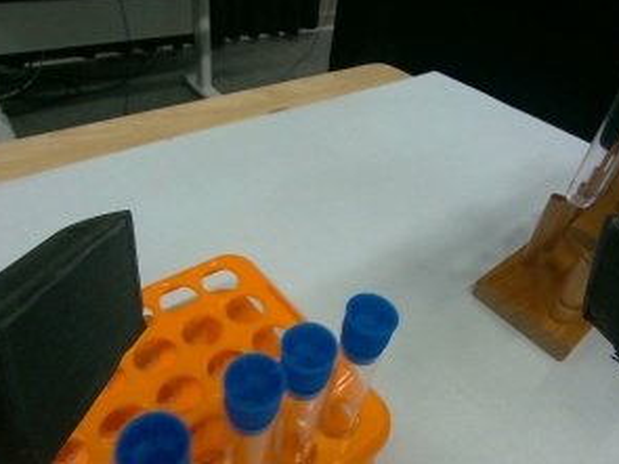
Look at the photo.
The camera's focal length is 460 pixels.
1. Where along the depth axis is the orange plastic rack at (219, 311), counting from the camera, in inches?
Approximately 8.4 in.
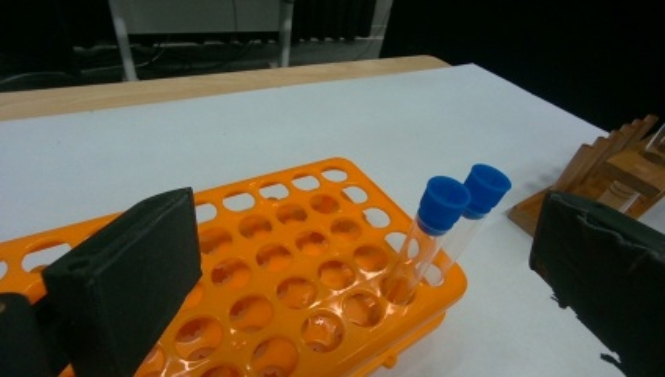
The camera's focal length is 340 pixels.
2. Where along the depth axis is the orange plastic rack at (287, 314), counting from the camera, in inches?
Approximately 5.9 in.
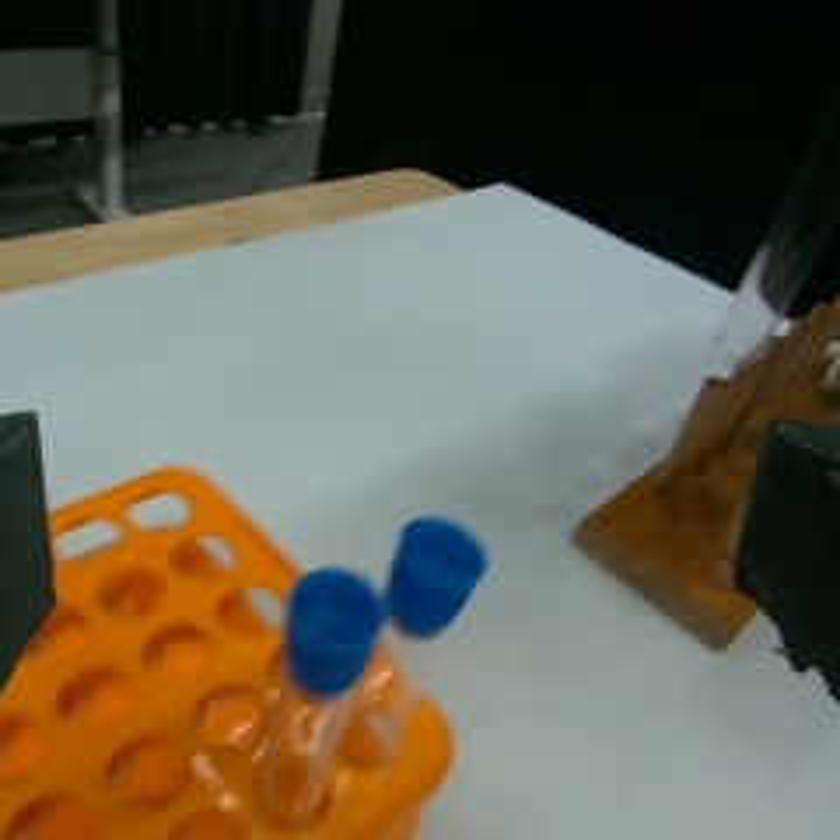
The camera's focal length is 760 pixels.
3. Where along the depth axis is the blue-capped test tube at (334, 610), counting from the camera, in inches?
Approximately 4.8 in.
